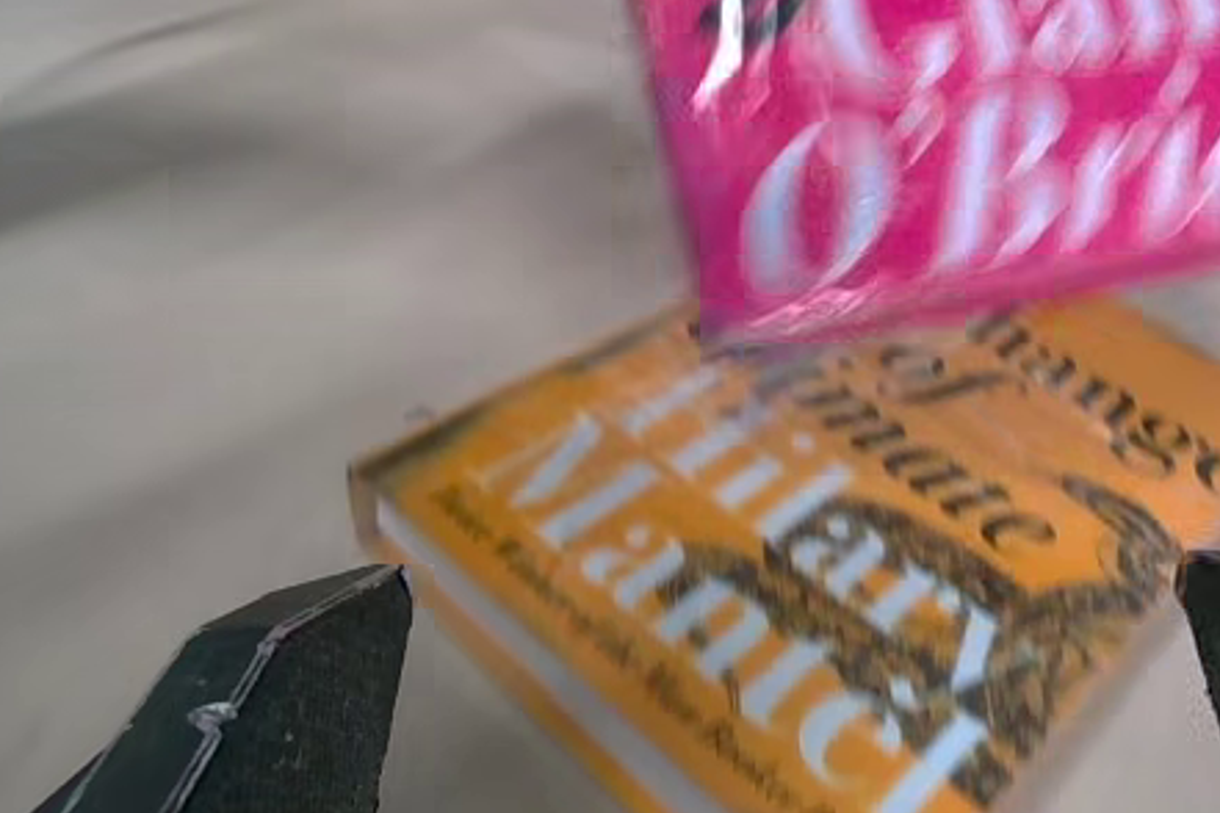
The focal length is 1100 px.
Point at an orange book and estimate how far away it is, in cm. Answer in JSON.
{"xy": [814, 587], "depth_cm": 25.4}
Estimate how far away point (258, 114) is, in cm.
39.4
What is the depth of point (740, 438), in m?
0.28
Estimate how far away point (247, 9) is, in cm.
44.6
